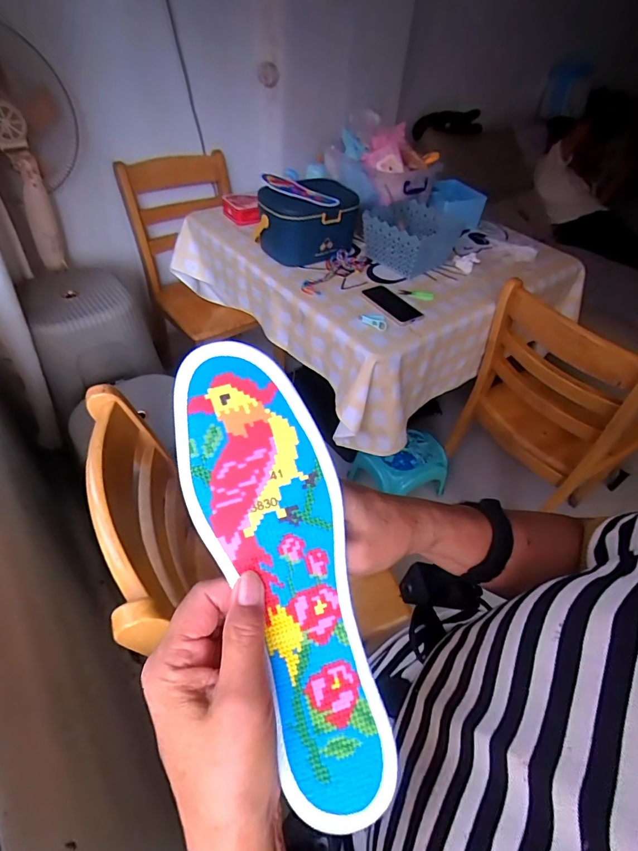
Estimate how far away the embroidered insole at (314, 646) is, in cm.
22.1
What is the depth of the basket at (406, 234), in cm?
130.3
